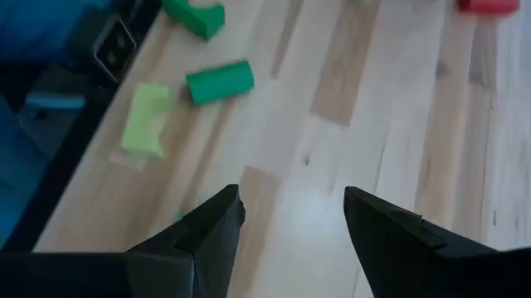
the green bar at pixel x=218, y=83 how wide
A) 0.029 m
B) 0.015 m
=> A) 0.029 m
How long is the green bar at pixel x=218, y=83 physically?
A) 0.099 m
B) 0.060 m
=> B) 0.060 m
What depth would a depth sensor at the camera report for the green bar at pixel x=218, y=83?
A) 0.161 m
B) 0.249 m
C) 0.385 m
=> B) 0.249 m
